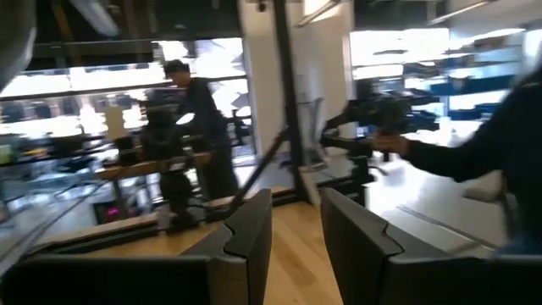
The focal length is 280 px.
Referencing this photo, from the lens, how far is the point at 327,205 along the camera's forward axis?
0.10m

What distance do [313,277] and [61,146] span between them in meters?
4.06

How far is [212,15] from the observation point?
13.333 feet

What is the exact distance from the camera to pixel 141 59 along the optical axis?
3.92 metres

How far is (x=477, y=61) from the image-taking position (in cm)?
416.3

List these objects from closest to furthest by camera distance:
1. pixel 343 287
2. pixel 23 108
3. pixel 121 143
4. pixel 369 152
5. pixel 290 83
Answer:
pixel 343 287, pixel 121 143, pixel 290 83, pixel 369 152, pixel 23 108

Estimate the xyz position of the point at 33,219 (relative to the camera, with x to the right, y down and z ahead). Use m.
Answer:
(-2.973, 0.794, 3.370)

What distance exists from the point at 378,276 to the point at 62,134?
448.6 centimetres

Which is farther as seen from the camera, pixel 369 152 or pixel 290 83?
pixel 369 152

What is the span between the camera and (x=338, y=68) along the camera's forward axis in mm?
4349

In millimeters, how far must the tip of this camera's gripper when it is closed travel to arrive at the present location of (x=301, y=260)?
469

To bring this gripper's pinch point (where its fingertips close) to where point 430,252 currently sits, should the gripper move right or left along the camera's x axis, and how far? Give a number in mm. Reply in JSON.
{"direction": "right", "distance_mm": 24}

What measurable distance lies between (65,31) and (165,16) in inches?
51.94

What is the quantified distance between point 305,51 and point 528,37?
3.16m

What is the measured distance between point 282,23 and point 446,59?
182.56 inches

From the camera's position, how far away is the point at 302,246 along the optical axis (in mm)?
586

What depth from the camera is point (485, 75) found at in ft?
13.60

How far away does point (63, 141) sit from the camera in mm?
3455

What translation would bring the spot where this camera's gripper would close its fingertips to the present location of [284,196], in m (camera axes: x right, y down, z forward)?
(0.027, 0.110, 0.737)

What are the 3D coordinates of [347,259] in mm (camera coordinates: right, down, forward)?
(21, 30, 79)

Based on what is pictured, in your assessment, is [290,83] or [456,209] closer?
[290,83]

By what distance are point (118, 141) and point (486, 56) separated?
5.22 meters

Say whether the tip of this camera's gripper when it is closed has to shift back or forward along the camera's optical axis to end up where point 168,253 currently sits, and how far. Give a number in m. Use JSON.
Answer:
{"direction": "forward", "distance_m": 0.518}

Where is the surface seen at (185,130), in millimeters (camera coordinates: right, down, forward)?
(-197, -55, 622)

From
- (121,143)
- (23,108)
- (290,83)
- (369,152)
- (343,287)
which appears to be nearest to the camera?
(343,287)

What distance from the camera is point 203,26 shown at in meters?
4.06

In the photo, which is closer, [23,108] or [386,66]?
[23,108]
